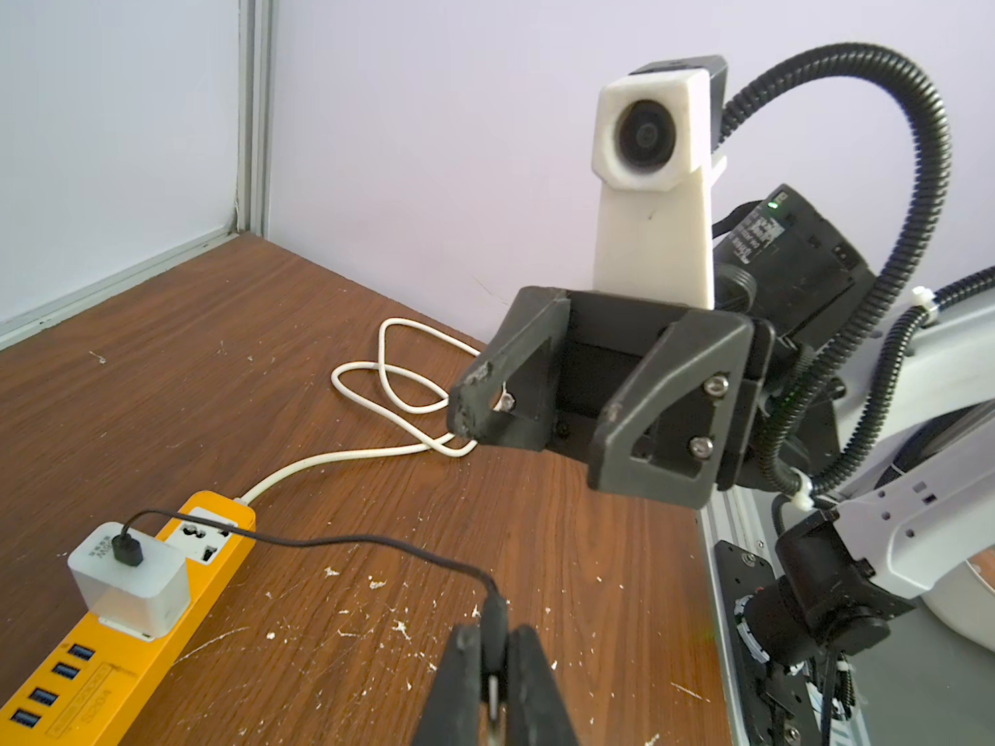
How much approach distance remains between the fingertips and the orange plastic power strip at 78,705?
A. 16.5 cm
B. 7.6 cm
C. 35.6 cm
B.
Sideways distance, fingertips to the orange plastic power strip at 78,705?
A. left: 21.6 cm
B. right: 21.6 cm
A.
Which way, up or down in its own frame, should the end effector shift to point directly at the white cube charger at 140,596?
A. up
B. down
B.
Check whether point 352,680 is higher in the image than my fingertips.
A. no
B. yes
A.
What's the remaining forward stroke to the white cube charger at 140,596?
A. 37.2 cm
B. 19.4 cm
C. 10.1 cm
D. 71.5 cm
C.
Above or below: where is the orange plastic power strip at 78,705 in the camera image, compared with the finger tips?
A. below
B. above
A.
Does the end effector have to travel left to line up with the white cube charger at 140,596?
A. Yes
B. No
A.
